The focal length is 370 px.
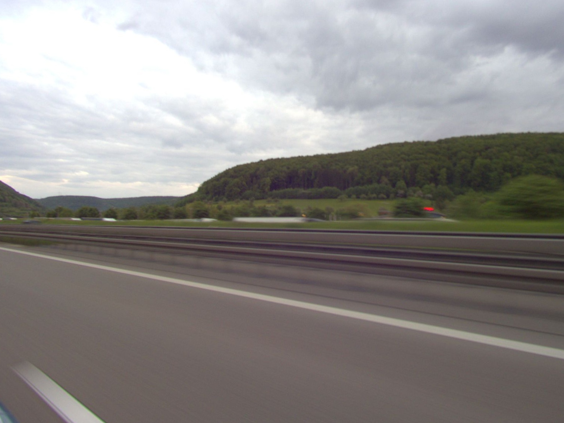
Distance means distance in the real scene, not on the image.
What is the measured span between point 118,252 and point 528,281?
15.0 meters

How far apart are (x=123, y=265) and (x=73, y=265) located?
5.36 feet

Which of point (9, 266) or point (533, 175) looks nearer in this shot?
point (9, 266)

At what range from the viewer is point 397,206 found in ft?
251

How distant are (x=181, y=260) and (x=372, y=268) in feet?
25.6

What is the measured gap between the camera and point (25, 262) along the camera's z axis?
1247cm

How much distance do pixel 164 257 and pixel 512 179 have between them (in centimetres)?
5087

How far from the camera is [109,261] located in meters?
12.7

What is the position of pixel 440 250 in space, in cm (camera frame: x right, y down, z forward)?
(353, 84, 828)

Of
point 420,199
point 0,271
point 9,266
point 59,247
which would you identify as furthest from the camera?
point 420,199

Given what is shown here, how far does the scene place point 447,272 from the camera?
596 cm

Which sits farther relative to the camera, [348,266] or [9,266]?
[9,266]

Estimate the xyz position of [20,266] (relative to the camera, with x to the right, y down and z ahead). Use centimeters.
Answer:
(-823, 169, 1170)

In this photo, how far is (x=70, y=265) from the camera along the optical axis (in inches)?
463

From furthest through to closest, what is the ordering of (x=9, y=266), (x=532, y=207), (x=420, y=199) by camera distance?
1. (x=420, y=199)
2. (x=532, y=207)
3. (x=9, y=266)

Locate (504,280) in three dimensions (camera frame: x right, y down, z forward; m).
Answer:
(3.26, 0.99, 5.46)

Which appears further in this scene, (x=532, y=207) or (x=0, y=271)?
(x=532, y=207)

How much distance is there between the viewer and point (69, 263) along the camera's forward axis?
39.8 feet

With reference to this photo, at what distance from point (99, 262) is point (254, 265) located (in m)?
5.54

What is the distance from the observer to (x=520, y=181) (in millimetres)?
46723

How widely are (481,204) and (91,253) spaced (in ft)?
235

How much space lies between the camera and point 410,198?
7678 centimetres

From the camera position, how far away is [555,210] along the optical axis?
44.5m
